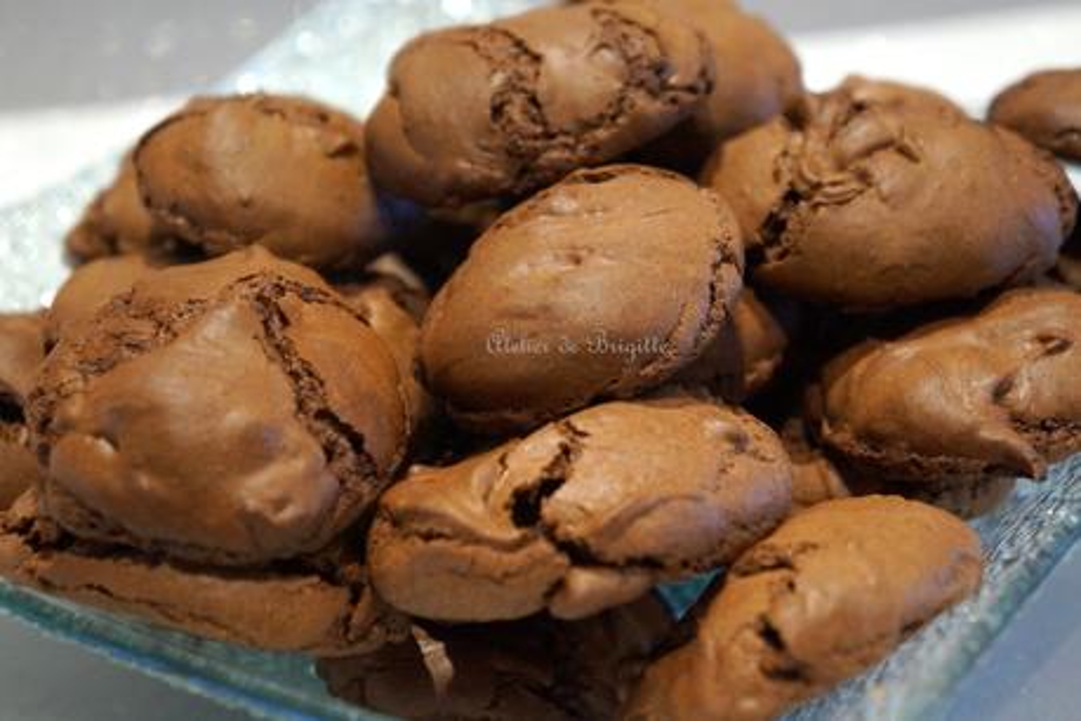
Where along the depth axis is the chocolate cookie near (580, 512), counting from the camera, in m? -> Approximately 0.210 meters.
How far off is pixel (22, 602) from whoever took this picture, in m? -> Approximately 0.236 meters.
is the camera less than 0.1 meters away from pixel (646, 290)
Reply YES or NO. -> NO.
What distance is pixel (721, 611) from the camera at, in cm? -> Approximately 21.6 centimeters.
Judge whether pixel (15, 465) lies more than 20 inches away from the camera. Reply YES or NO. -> NO.
